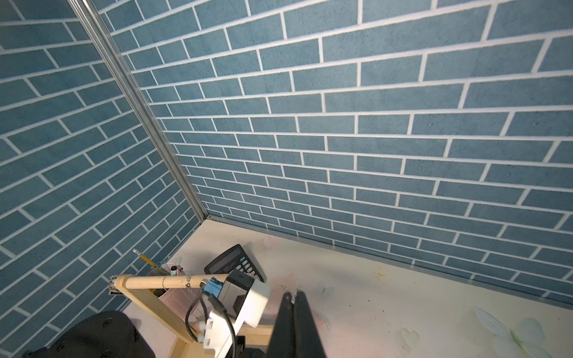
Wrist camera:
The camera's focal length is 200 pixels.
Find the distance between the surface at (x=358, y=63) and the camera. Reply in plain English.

Looks like 0.338m.

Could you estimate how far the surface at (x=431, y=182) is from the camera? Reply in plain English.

Looks like 0.403m.

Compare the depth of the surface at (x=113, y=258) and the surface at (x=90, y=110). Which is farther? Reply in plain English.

I'd go with the surface at (x=113, y=258).

